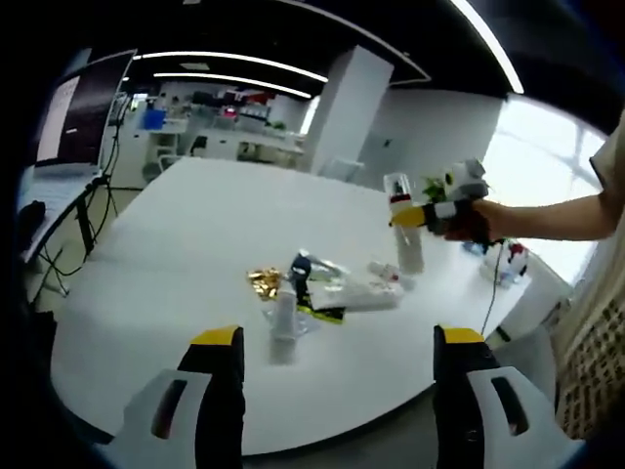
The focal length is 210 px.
Comparing the dark bottle at (300, 271) and the spot at pixel (339, 300), the smaller distance from the camera belongs to the spot at pixel (339, 300).
Comparing the long white tube at (356, 295) and the spot at pixel (335, 126), the smaller distance from the camera belongs to the long white tube at (356, 295).
Comparing the table at (166, 254) and the spot at pixel (193, 209), the smaller distance from the camera belongs to the table at (166, 254).
Comparing the gold packet at (264, 280) and the spot at pixel (223, 97), the smaller distance from the camera belongs to the gold packet at (264, 280).
Of the spot at pixel (338, 336) and the spot at pixel (216, 147), the more remote from the camera is the spot at pixel (216, 147).
The spot at pixel (463, 179) is at a depth of 28.3 cm.
